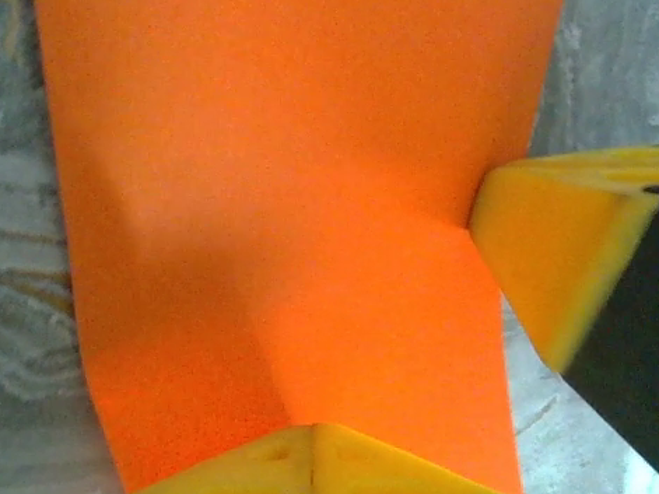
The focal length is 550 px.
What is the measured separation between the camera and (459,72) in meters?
0.10

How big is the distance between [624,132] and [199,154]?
12.7 centimetres

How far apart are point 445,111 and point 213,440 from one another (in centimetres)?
7.1

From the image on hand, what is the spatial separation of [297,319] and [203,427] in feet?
0.08

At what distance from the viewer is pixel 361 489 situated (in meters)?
0.07

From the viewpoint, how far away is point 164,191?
0.07 metres

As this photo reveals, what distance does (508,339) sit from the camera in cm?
15.6

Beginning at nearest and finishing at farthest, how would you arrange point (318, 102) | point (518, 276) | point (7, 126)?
point (7, 126) → point (318, 102) → point (518, 276)

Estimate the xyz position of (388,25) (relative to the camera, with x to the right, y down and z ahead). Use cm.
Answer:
(0.9, -3.4, 8.4)

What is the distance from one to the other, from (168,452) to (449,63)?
8.1cm

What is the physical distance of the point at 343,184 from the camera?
0.09 metres

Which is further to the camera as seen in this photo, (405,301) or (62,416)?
(405,301)

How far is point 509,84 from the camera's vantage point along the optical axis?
0.11m

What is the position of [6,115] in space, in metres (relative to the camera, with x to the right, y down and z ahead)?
(-0.035, -0.014, 0.057)

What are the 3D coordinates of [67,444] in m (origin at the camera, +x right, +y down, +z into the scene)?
(-0.038, 0.029, 0.077)

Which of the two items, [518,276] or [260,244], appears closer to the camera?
[260,244]

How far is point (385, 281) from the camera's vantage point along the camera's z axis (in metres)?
0.11

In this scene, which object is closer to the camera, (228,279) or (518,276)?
(228,279)

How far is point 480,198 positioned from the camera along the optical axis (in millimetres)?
115

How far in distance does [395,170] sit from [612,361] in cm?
4.8

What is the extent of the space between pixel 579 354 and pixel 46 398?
84 mm

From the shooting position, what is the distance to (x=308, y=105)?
0.08m

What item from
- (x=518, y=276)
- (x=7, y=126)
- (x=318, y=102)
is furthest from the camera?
(x=518, y=276)
